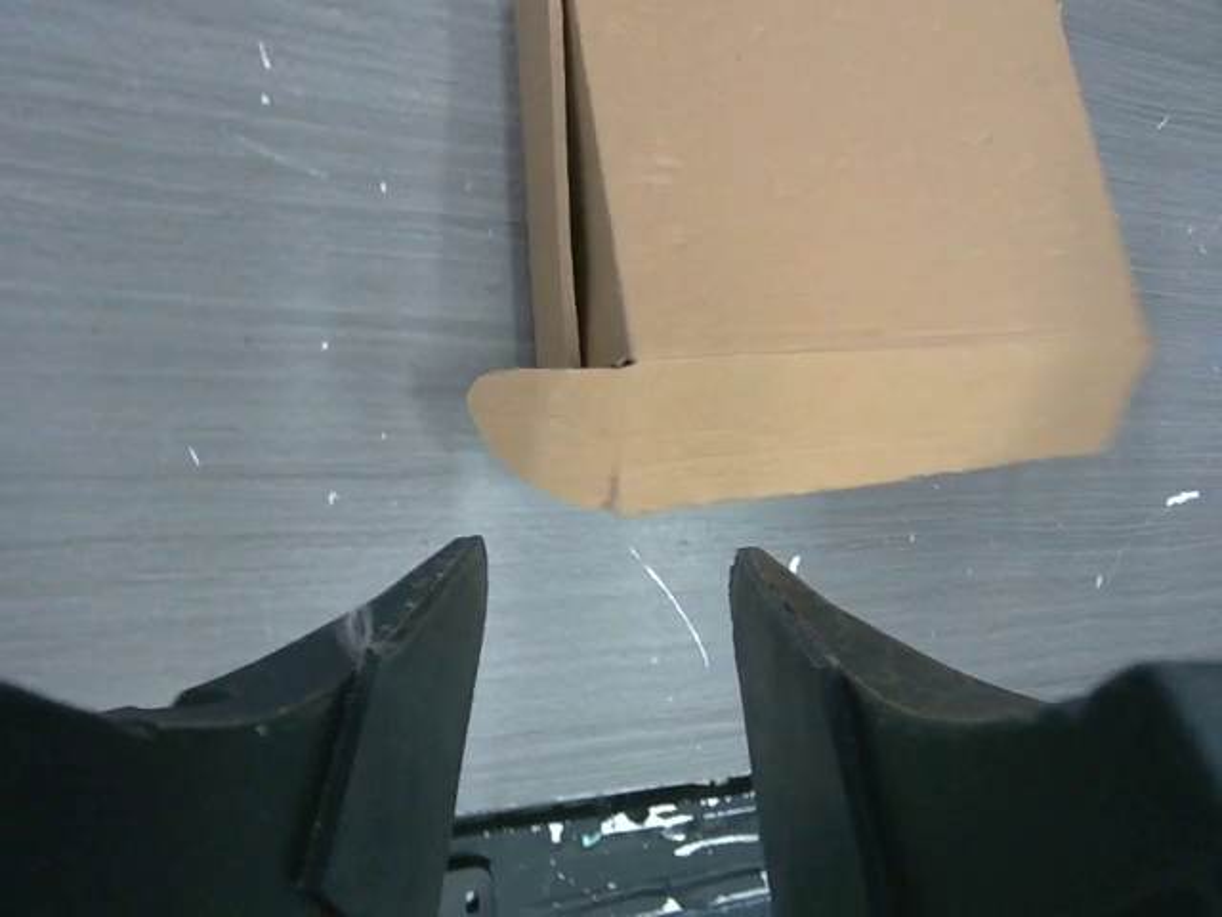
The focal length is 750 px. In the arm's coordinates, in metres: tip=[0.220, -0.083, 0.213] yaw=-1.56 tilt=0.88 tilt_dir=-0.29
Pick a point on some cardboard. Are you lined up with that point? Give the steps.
Cardboard: at (829, 262)
Going straight down, the gripper lands at: (453, 474)
Error right in the image ≈ 0.139 m
Error up in the image ≈ 0.090 m
Image right, in the arm's axes = (cos(yaw), sin(yaw)) = (cos(-1.56), sin(-1.56)) = (0.011, -1.000)
Image up, in the arm's axes = (-sin(yaw), cos(yaw)) = (1.000, 0.011)
Move = error right × image right + error up × image up = 0.139 × (0.011, -1.000) + 0.090 × (1.000, 0.011) = (0.092, -0.138) m
New position = tip + move = (0.220, -0.083) + (0.092, -0.138) = (0.312, -0.221) m
Distance to move = √(0.092² + (-0.138)²) = 0.166 m
Lined up (within 0.02 m)? 0.166 ≥ 0.02, so no
